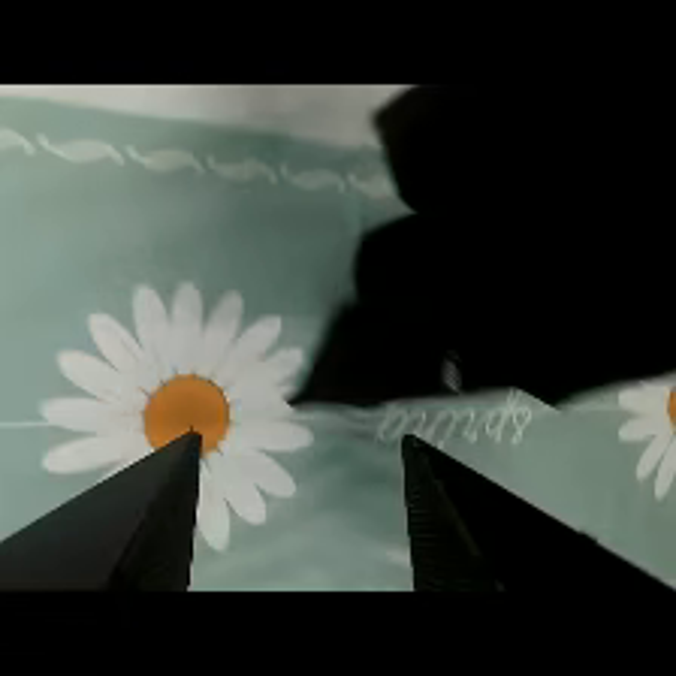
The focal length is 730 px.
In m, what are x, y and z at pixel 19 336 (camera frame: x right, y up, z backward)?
(-0.116, 0.005, -0.285)

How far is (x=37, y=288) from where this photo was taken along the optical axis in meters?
0.288

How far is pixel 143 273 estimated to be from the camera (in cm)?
30.5

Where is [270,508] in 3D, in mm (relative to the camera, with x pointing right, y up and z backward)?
(-20, -72, -329)

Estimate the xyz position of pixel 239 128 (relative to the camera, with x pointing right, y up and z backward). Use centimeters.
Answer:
(-3.3, 9.9, -32.3)

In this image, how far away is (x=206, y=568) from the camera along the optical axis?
0.318m

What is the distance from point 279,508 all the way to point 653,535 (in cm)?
24.4

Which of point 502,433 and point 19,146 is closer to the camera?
point 19,146

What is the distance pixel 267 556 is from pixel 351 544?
43mm

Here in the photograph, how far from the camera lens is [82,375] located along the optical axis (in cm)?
29.5

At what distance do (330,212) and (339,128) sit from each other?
4.1 centimetres

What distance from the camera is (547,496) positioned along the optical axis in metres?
0.398

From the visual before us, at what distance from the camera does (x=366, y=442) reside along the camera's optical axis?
35.0cm

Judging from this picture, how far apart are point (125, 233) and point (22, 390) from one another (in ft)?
0.249

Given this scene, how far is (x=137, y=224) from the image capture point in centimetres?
30.4

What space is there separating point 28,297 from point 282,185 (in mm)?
121

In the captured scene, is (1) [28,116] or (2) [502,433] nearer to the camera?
(1) [28,116]

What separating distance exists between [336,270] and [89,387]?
0.409ft

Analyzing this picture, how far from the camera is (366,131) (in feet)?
1.149

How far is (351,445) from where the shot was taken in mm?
346
